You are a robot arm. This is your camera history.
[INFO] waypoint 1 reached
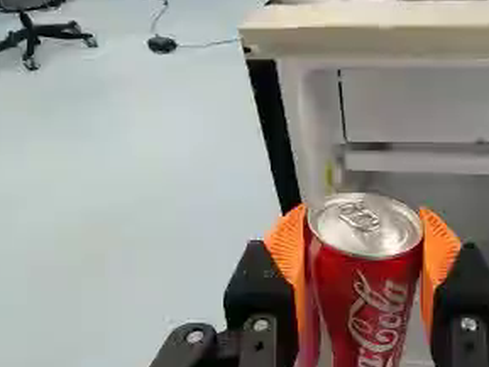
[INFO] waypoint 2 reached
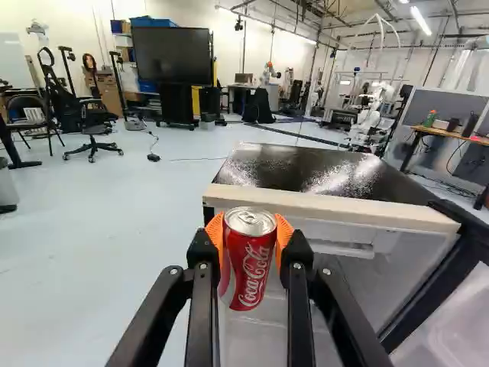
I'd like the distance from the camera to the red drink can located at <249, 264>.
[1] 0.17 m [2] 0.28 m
1
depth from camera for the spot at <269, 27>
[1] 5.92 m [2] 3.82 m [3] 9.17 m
1
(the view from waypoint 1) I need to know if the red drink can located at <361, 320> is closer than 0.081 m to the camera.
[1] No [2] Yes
1
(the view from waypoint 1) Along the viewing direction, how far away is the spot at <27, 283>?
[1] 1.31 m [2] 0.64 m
1
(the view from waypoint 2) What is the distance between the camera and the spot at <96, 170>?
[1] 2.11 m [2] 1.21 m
1
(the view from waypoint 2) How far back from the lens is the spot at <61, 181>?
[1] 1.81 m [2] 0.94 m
1
